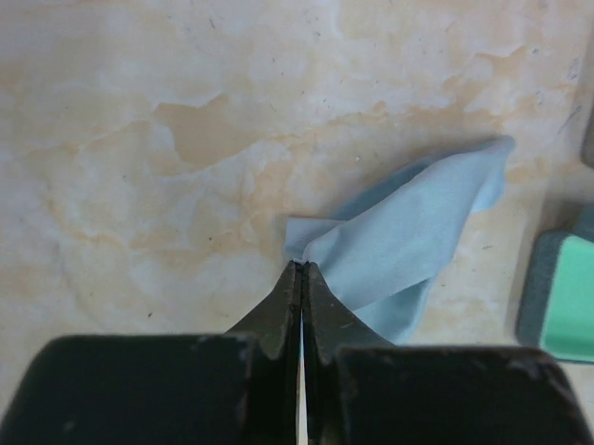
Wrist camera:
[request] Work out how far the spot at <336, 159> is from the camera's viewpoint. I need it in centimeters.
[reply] 16.9 centimeters.
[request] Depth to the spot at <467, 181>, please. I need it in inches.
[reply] 6.4 inches.
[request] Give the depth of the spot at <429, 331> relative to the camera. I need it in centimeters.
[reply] 18.7 centimeters.
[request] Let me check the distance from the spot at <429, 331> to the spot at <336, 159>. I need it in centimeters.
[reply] 9.9 centimeters.
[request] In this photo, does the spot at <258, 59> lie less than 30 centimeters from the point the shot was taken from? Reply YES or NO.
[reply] YES.
